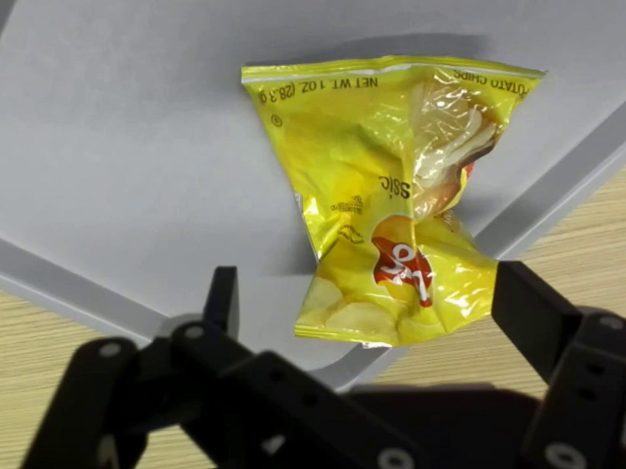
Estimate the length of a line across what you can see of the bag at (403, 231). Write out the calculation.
True size ≈ 15.0 cm
Edge pixels: (391, 56), (412, 343)
Size in pixels = √((412 − 391)² + (343 − 56)²) = 288 px
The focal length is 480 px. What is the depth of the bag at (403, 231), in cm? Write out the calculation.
Distance = focal length × true size ÷ size in pixels = 480 × 15.0 ÷ 288 = 25.0 cm
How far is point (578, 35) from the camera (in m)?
0.232
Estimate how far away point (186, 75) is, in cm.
23.2
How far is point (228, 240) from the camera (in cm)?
28.8
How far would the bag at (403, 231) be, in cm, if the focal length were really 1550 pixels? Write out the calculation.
Distance = focal length × true size ÷ size in pixels = 1550 × 15.0 ÷ 288 = 80.7 cm
